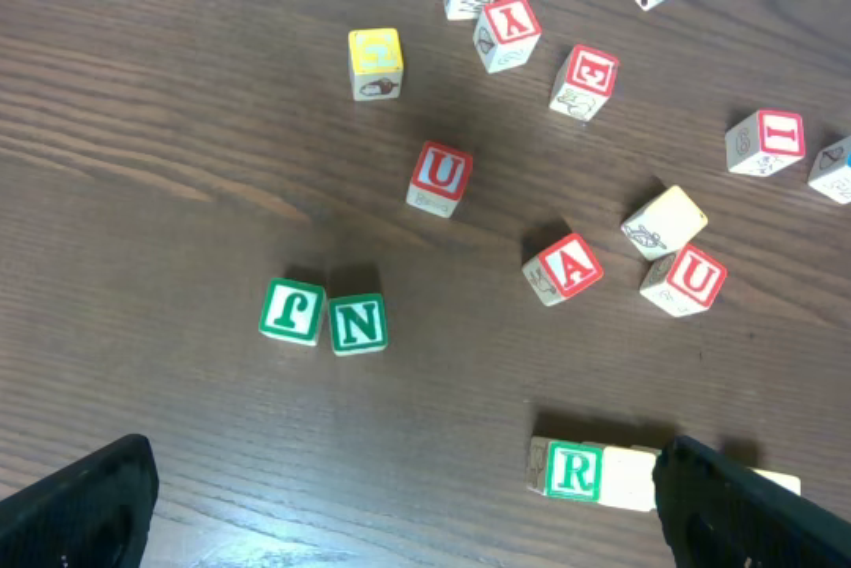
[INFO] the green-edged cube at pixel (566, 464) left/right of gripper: Right
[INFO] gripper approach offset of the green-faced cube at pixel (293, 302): 0.17 meters
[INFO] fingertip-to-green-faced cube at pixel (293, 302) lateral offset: Left by 0.06 meters
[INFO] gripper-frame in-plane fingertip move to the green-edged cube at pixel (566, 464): Right by 0.09 meters, then down by 0.13 meters
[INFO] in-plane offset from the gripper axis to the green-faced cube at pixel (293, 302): Left by 0.06 meters, then down by 0.06 meters
